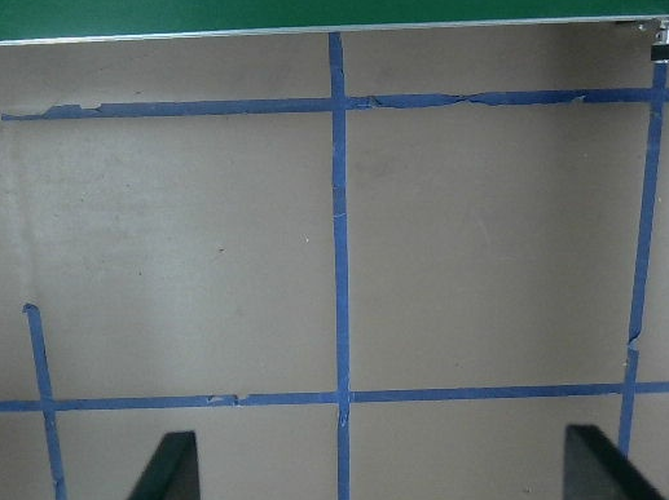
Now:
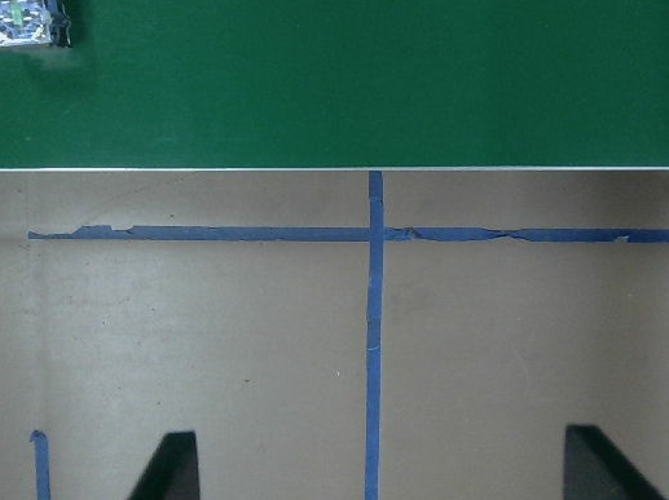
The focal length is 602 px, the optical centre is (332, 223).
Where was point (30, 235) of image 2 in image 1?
[3, 117]
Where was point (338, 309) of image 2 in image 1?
[304, 178]
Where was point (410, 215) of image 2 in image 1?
[371, 83]
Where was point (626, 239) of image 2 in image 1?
[583, 99]
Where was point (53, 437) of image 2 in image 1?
[45, 308]
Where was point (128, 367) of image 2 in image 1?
[109, 241]
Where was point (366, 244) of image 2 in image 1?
[329, 114]
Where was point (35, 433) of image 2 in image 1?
[27, 305]
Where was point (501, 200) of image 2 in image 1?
[459, 65]
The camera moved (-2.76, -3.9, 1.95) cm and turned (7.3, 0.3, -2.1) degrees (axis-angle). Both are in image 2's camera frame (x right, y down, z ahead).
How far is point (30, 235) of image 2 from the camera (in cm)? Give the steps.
In image 1: (3, 117)
Lens distortion: small
With the camera's turn undone = (3, 117) rotated by (-7.3, -0.3, 2.1) degrees = (7, 183)
Disparity in y = 183 - 235 = -52 px
Pixels from centre = 183 - 223 = -40 px
Depth = (focal length × move down - pixels from centre × move ahead) / disparity = (602 × (-3.9) - (-40) × 1.95) / (-52) = (-2347.8 - (-78)) / (-52) = -2269.8 / (-52) = 43.7 cm
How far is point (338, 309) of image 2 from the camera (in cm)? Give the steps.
In image 1: (304, 178)
Lens distortion: small
With the camera's turn undone = (304, 178) rotated by (-7.3, -0.3, 2.1) degrees = (301, 254)
Disparity in y = 254 - 309 = -55 px
Pixels from centre = 254 - 223 = 31 px
Depth = (focal length × move down - pixels from centre × move ahead) / disparity = (602 × (-3.9) - 31 × 1.95) / (-55) = (-2347.8 - 60.45) / (-55) = -2408.25 / (-55) = 43.8 cm
